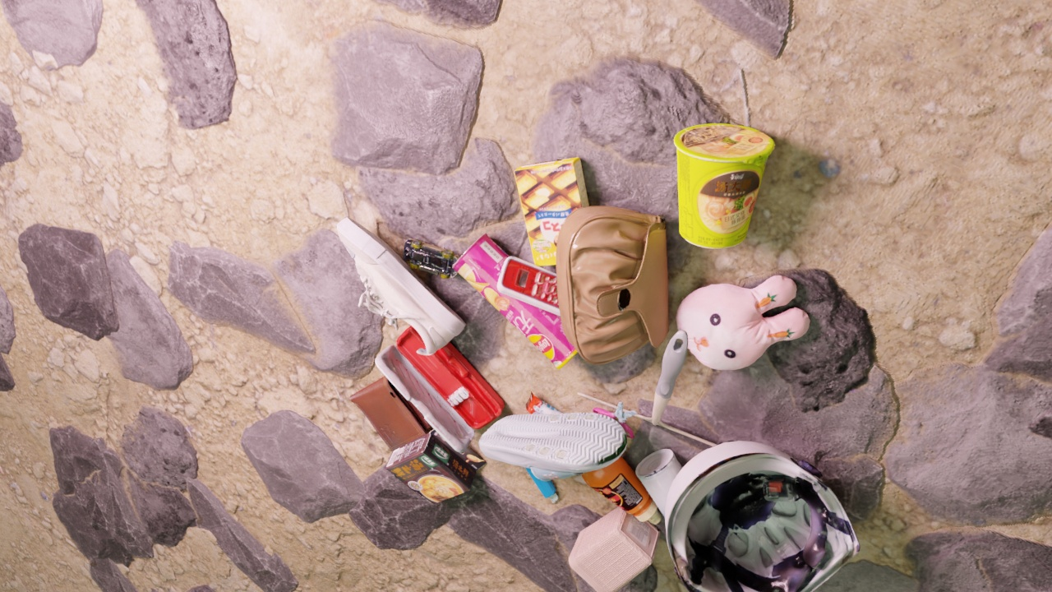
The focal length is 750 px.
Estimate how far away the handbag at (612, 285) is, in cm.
97.4
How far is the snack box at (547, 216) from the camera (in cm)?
101.8
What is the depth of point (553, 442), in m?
1.072
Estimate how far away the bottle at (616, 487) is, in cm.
114.8
